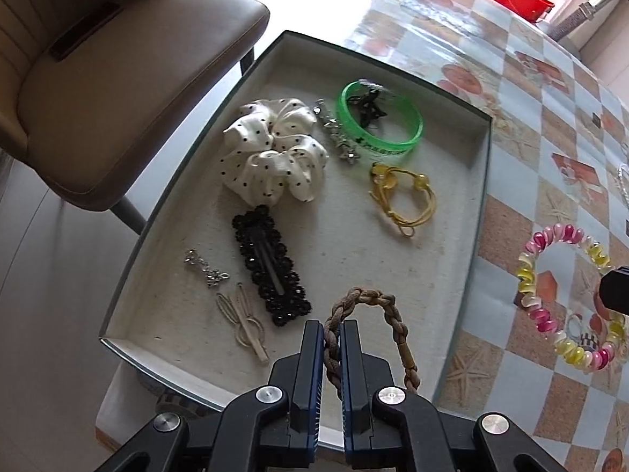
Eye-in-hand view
Actual length of the black beaded hair clip at (268, 259), please. In inches, please.
3 inches
0.55 inches of clearance, enough for the black beaded hair clip at (268, 259)? Answer yes or no.
no
Taking depth into account, what's the distance between the shallow grey tray at (166, 325) and the black beaded hair clip at (268, 259)? In inches, please.
3 inches
What depth would a depth sensor at the camera report for the white dotted scrunchie? In inches, please.
8 inches
